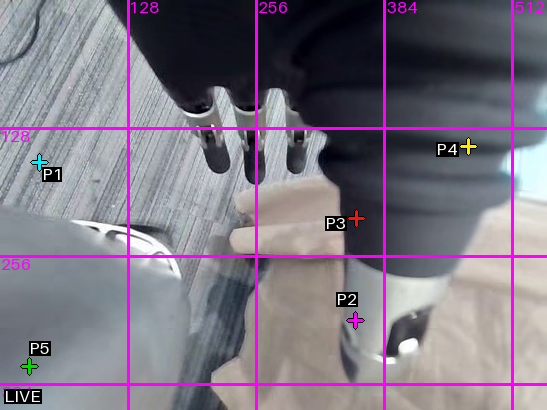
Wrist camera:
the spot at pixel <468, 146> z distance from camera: 4 cm
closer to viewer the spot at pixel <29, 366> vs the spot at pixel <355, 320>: the spot at pixel <355, 320>
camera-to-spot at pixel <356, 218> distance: 6 cm
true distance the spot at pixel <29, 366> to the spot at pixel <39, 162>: 52 cm
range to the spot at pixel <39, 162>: 50 cm
